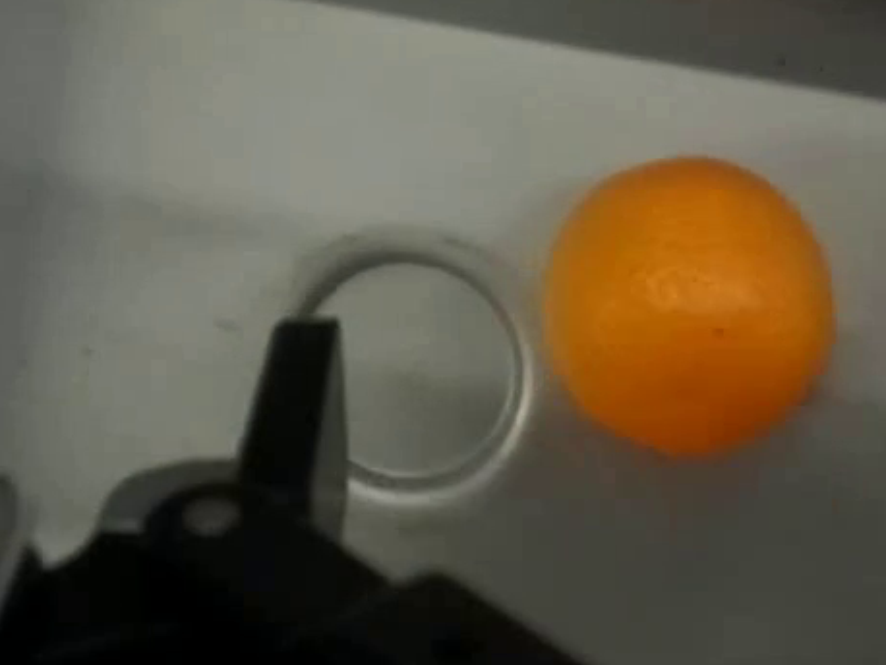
(1) Exceeds 8 cm in width: the round orange toy at [685, 279]? Answer in JSON.
Solution: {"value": false}
